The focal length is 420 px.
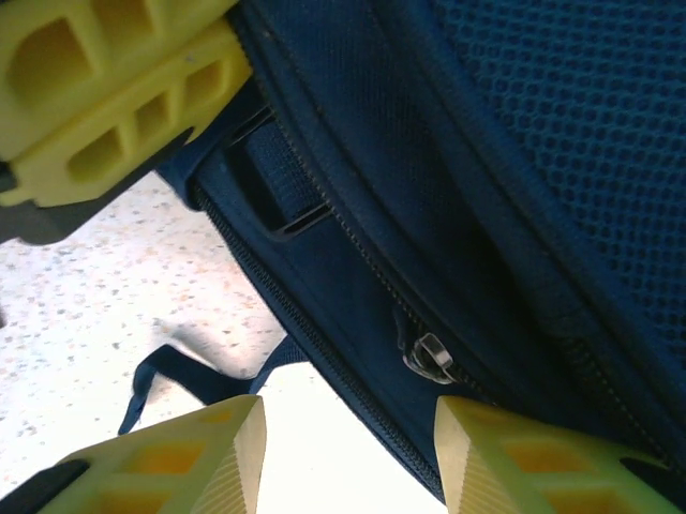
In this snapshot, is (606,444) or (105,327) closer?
(606,444)

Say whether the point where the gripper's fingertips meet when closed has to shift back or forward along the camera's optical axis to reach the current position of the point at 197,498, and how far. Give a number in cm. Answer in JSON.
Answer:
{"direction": "back", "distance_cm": 3.8}

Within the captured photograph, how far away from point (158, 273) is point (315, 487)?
0.14 meters

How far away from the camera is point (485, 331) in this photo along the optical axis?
0.263ft

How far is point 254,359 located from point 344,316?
0.11 metres

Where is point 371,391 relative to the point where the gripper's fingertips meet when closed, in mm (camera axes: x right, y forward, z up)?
(6, 21, -1)

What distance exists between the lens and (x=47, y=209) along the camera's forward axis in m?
0.07

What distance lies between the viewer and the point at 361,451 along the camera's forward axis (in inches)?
7.81

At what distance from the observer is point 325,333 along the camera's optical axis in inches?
4.48

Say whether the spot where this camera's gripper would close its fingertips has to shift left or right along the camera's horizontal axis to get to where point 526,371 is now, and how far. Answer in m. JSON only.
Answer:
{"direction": "right", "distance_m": 0.037}

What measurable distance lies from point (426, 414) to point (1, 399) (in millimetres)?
247

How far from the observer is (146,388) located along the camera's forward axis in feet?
0.69

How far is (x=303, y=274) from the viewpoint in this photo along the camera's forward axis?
0.375 ft

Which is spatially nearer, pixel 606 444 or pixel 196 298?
pixel 606 444

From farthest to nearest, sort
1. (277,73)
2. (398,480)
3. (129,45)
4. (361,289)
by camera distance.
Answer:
(398,480)
(361,289)
(277,73)
(129,45)

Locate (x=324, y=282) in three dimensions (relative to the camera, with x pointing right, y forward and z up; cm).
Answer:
(-0.5, 11.3, -0.6)

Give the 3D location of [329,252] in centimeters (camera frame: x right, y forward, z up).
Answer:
(-0.4, 11.1, 0.2)

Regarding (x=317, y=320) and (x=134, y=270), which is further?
(x=134, y=270)

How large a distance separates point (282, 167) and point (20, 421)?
231mm

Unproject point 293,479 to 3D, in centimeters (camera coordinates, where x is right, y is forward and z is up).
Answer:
(-2.5, 20.2, -10.6)

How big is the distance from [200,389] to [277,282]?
0.380ft

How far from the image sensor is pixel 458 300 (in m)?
0.08

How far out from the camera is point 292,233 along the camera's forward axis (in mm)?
112

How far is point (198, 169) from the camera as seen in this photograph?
11.4cm

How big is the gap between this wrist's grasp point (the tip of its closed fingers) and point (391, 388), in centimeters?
2.2

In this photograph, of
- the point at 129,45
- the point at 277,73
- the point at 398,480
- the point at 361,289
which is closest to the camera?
the point at 129,45
